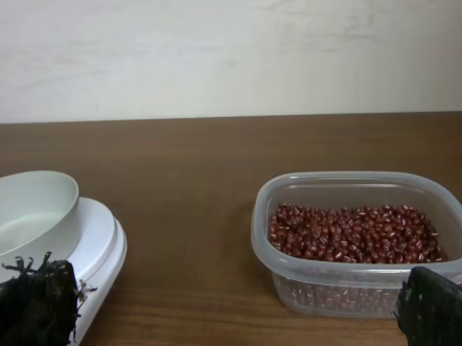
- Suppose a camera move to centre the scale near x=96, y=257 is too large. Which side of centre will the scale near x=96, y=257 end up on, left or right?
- Right
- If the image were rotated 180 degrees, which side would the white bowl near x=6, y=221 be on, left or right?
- Right
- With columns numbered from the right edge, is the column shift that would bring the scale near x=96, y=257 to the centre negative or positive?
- Negative
